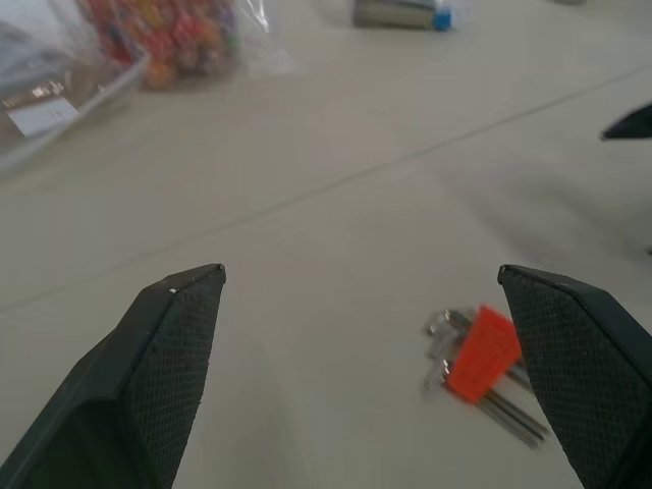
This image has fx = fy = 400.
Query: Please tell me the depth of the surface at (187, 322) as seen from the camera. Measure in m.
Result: Somewhere near 0.076 metres.
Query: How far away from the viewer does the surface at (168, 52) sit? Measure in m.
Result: Around 0.342 metres.
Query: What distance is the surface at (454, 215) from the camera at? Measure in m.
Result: Looks like 0.261 metres.
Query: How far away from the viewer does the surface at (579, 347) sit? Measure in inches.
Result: It's about 2.8 inches away.
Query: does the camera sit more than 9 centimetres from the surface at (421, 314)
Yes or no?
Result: Yes.
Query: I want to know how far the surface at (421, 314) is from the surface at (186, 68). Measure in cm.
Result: roughly 29.9 centimetres
